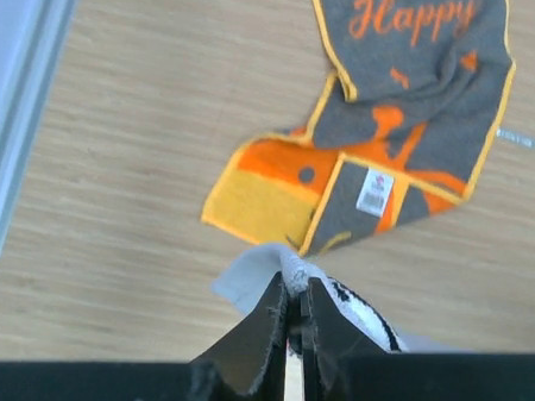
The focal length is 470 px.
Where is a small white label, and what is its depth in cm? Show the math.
Position in the image: (376, 188)
Edges: (368, 213), (382, 173)
Apparent size = √((382 - 368)² + (213 - 173)²) = 42 px
Physical size ≈ 4.9 cm
Depth = focal length · physical size / apparent size = 470 · 4.9 / 42 = 54.8 cm
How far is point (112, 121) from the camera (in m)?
0.49
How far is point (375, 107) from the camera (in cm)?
52.5
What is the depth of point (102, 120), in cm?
49.0
